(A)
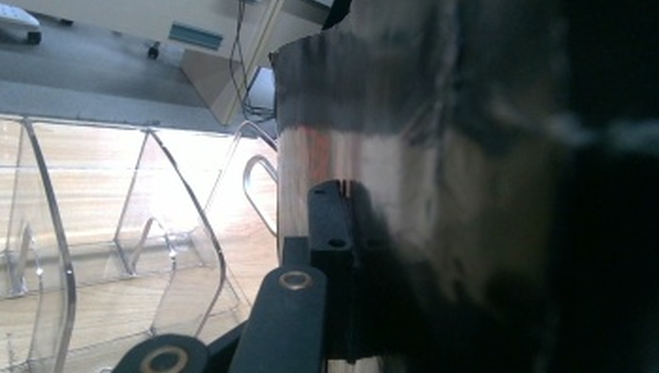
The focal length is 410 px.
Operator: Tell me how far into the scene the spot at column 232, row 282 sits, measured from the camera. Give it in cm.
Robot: 39.2 cm.
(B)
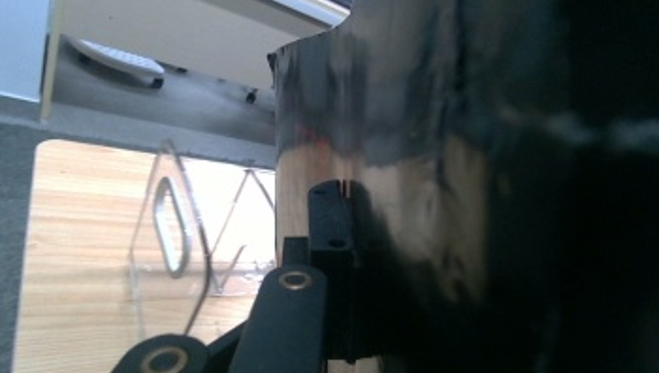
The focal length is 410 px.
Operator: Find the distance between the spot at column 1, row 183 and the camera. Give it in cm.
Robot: 112.0 cm.
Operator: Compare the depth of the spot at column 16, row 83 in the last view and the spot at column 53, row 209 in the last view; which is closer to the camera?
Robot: The spot at column 53, row 209 in the last view.
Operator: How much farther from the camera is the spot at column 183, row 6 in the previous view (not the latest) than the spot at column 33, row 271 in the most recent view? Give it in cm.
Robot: 118.2 cm.
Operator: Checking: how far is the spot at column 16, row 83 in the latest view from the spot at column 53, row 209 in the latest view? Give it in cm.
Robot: 128.8 cm.
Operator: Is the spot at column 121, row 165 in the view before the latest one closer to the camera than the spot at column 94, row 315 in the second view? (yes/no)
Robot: No.
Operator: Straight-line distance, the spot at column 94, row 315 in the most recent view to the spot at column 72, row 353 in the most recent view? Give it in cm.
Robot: 3.5 cm.
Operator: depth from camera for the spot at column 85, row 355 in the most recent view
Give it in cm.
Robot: 28.7 cm.
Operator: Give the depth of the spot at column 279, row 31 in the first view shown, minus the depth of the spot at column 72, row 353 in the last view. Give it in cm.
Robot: 154.9 cm.
